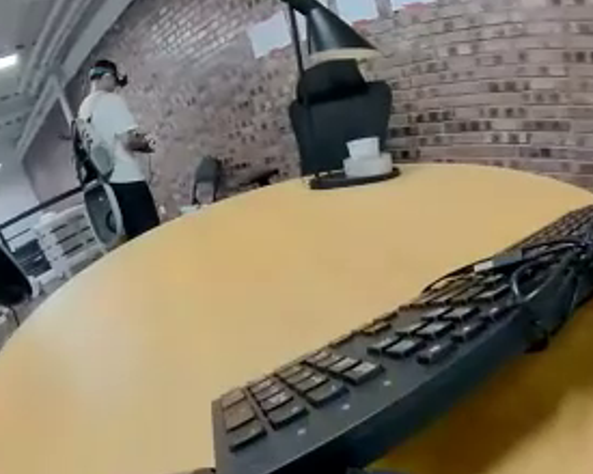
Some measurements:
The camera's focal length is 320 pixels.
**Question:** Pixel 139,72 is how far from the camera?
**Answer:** About 297.6 cm.

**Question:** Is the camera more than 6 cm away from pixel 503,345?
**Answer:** Yes.

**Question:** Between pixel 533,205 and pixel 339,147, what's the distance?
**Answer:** About 122.5 cm.

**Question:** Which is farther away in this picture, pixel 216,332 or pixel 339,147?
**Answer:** Pixel 339,147.

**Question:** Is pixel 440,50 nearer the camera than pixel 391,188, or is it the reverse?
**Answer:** Pixel 391,188.

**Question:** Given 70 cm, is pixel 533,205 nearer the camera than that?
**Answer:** Yes.

